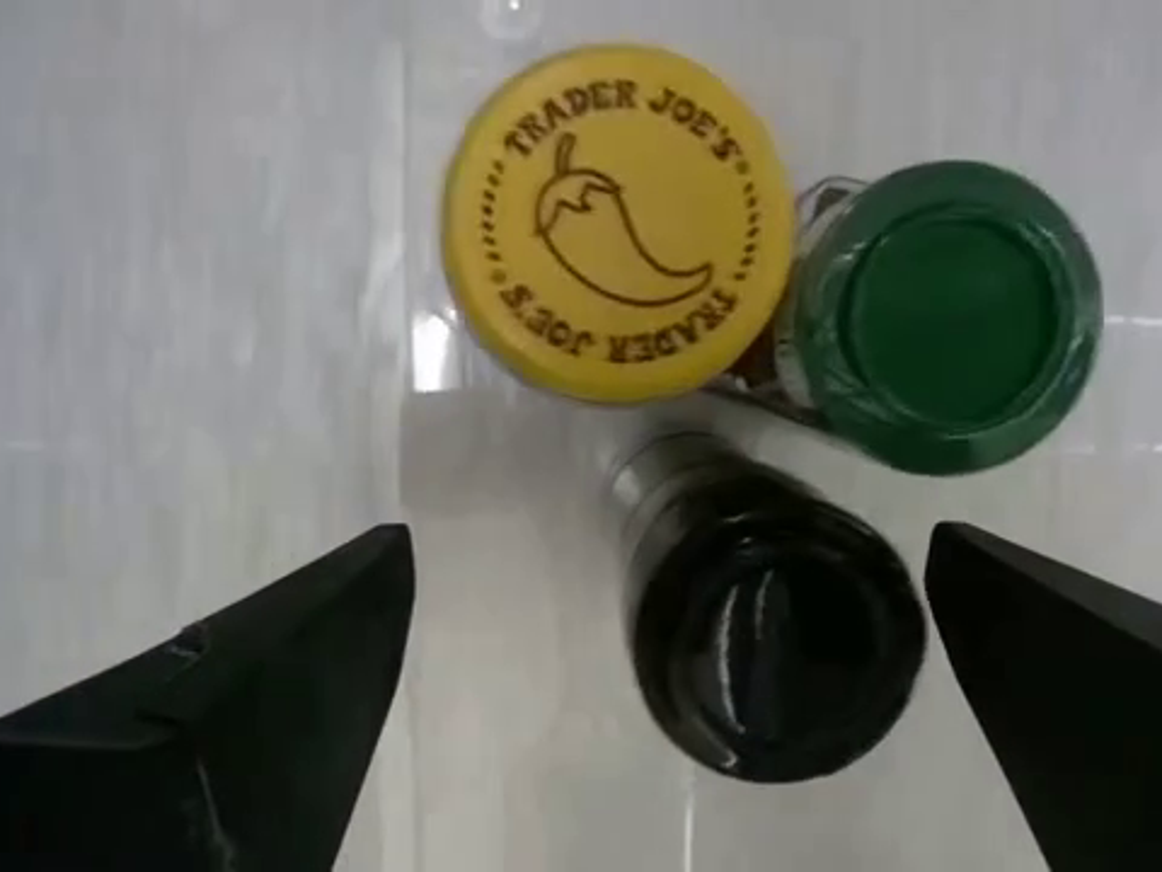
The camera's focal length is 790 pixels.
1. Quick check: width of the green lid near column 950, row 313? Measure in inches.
roughly 1.7 inches
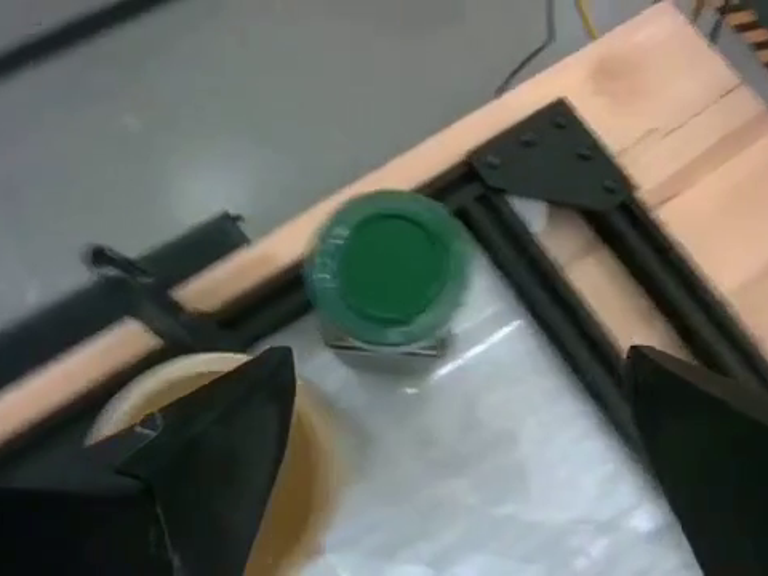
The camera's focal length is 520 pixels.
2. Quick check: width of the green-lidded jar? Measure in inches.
roughly 1.8 inches
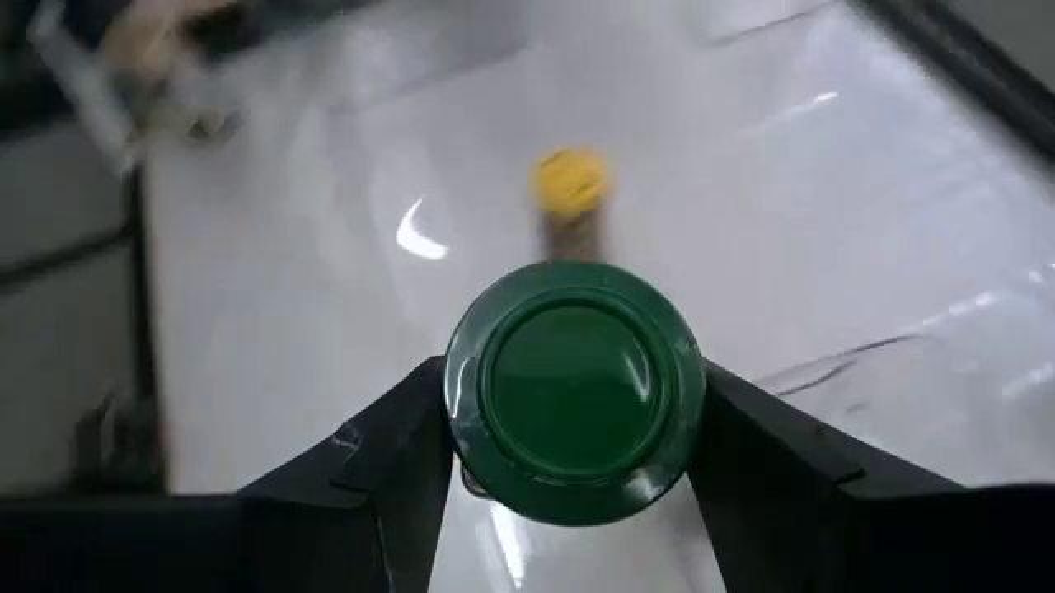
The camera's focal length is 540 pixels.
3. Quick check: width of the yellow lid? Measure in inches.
roughly 1.8 inches
